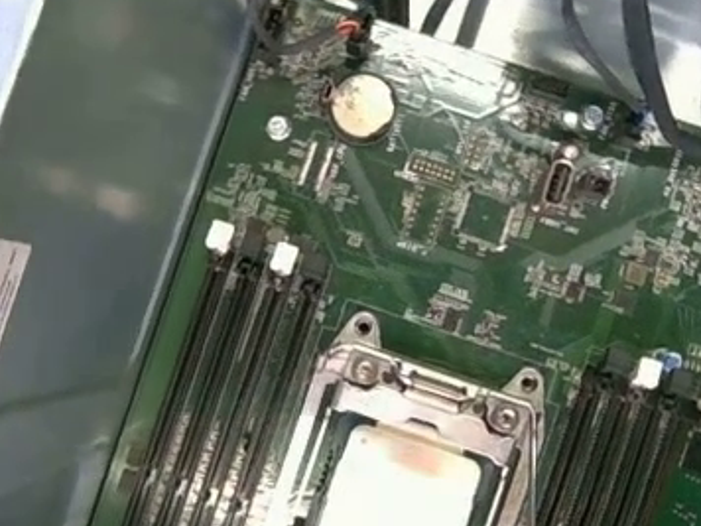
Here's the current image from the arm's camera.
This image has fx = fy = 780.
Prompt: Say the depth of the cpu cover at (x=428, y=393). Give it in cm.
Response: The depth is 24.2 cm.

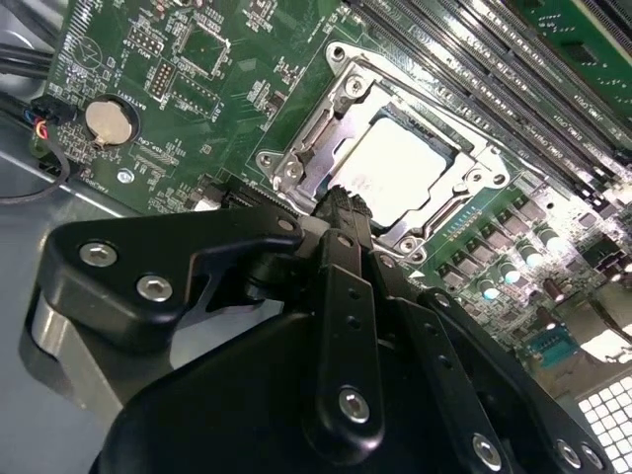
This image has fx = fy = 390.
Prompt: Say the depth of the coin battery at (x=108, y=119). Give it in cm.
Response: The depth is 16.8 cm.

